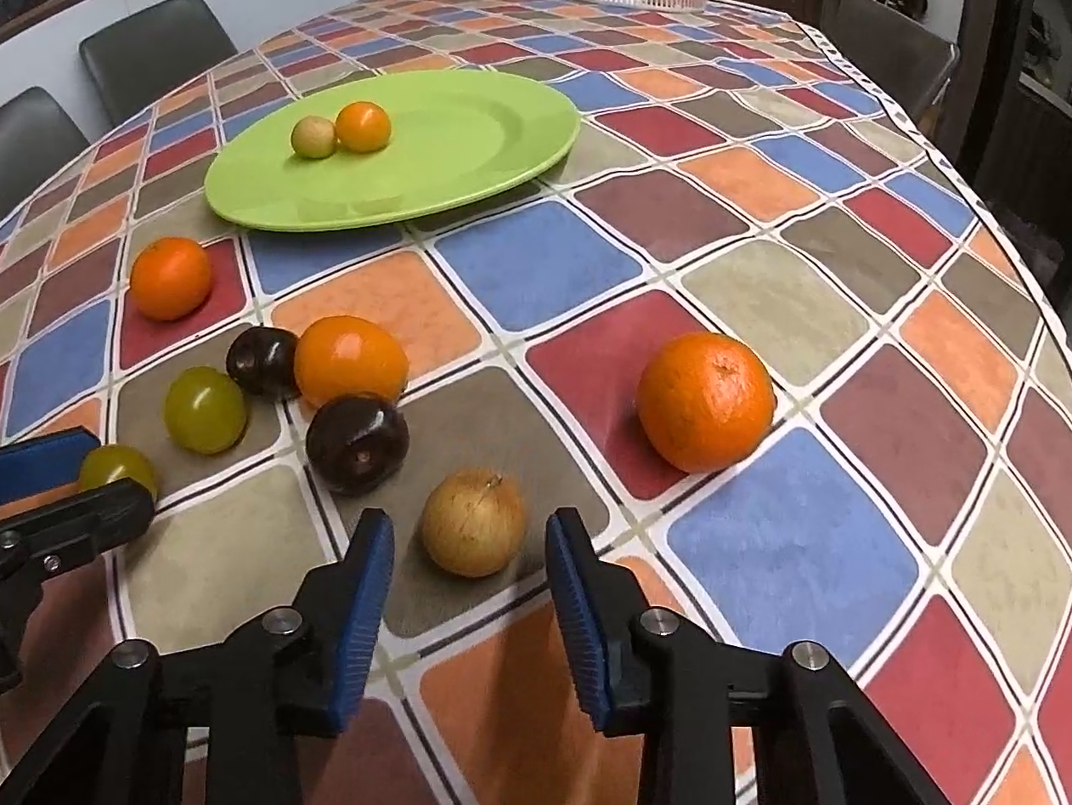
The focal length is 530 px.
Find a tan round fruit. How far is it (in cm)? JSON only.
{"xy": [472, 525], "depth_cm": 11.8}
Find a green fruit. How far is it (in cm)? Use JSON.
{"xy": [204, 403], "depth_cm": 15.0}
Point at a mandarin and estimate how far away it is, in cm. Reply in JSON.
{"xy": [704, 395], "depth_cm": 12.6}
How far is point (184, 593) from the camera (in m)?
0.131
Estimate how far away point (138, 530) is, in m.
0.129
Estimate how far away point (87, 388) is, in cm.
19.1
